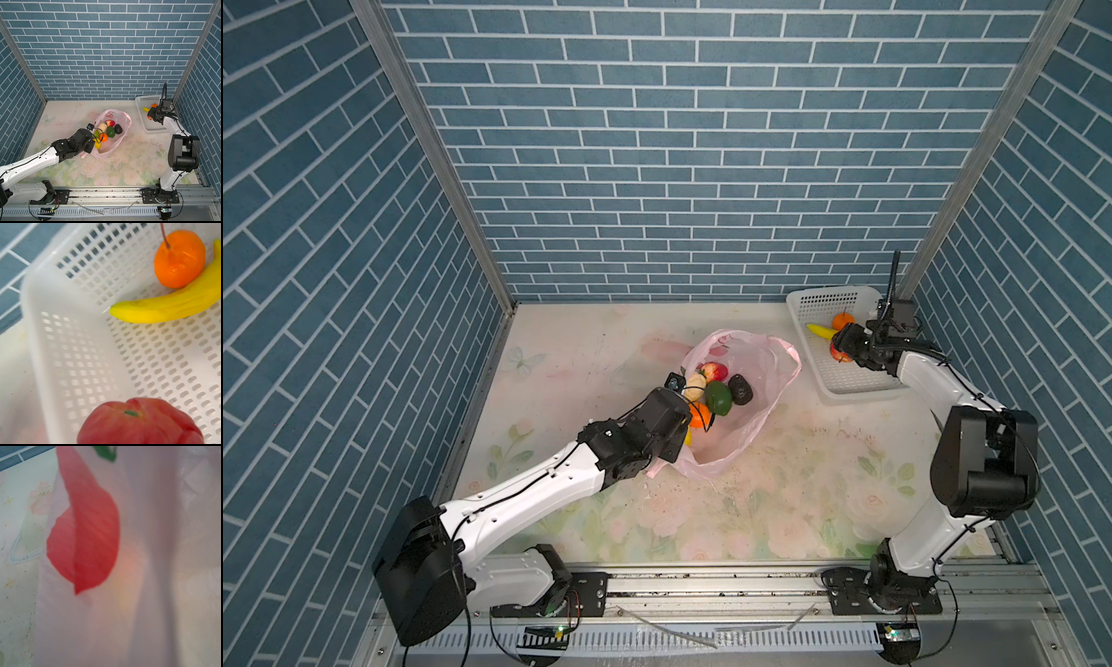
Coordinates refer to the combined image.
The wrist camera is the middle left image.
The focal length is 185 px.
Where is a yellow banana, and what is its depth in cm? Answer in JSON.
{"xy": [173, 299], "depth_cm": 20.6}
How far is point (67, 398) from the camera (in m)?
0.176
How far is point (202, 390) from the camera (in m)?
0.211
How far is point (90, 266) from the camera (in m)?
0.233
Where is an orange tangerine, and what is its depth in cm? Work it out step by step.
Position in the image: (179, 258)
Endpoints: (156, 252), (205, 260)
Size in pixels = sqrt((205 - 156)^2 + (260 - 252)^2) = 50 px
True size: about 5.6 cm
Depth = focal length * true size / size in pixels = 185 * 5.6 / 50 = 20.7 cm
